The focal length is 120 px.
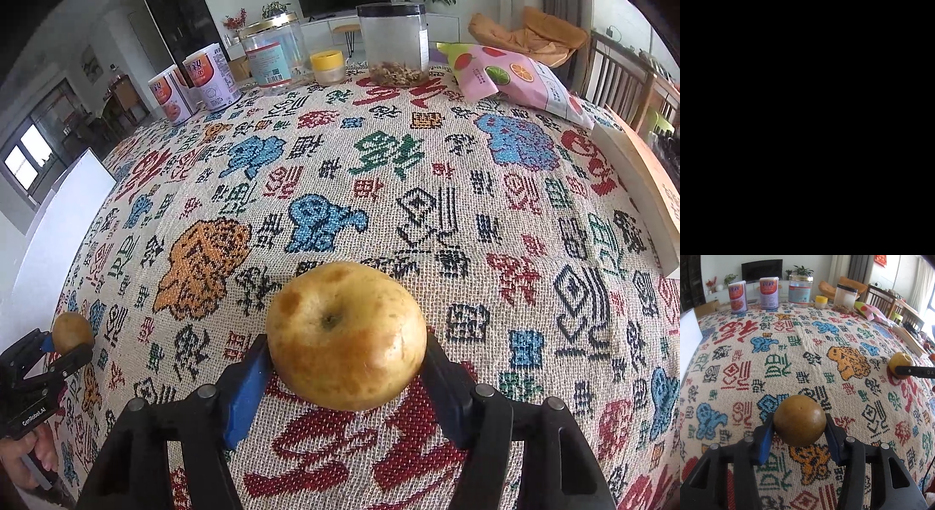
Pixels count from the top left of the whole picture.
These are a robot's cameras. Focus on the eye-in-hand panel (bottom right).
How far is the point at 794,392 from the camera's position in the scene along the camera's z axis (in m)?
0.166

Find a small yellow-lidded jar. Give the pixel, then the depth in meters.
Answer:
(821,302), 0.371 meters

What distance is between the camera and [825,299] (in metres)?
0.368

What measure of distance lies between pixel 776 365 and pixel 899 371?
24.6 centimetres

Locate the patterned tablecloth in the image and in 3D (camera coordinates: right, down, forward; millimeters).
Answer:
(780, 353), at (-48, -53, 212)

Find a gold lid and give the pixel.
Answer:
(801, 278)

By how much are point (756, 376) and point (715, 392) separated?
0.071 metres

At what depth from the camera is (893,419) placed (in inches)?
6.24

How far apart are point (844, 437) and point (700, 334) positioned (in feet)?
1.236

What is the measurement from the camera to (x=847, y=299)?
365 mm

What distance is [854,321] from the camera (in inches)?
14.56

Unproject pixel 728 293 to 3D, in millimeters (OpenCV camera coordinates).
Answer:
(-1583, -1862, 1584)

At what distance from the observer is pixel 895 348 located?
1.026 ft

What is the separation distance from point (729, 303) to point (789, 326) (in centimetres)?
255.0

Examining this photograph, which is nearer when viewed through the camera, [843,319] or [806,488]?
[806,488]

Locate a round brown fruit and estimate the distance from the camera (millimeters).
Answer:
(799, 420), 90 millimeters

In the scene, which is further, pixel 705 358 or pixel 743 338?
pixel 743 338

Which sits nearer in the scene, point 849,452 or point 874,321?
point 849,452

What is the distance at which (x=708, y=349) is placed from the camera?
199 mm

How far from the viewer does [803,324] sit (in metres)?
0.287

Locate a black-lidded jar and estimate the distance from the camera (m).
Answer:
(845, 297), 0.359 m

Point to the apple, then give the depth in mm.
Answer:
[901, 361], 200 mm

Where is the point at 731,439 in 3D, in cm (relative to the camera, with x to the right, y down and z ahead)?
(-9.0, 6.9, 11.2)
